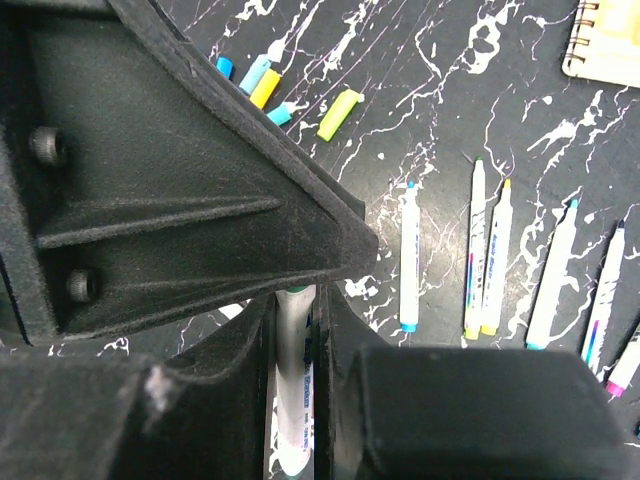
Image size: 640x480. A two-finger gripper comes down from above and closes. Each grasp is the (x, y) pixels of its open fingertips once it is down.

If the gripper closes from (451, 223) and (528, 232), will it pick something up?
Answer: Yes

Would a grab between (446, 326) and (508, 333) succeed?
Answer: No

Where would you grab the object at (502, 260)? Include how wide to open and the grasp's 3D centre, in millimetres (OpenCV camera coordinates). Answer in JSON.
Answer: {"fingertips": [[452, 246], [523, 250]], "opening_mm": 50, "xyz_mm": [122, 3, 286]}

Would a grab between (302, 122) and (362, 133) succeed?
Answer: Yes

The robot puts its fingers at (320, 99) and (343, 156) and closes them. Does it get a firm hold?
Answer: No

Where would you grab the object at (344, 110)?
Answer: [[318, 104], [355, 129]]

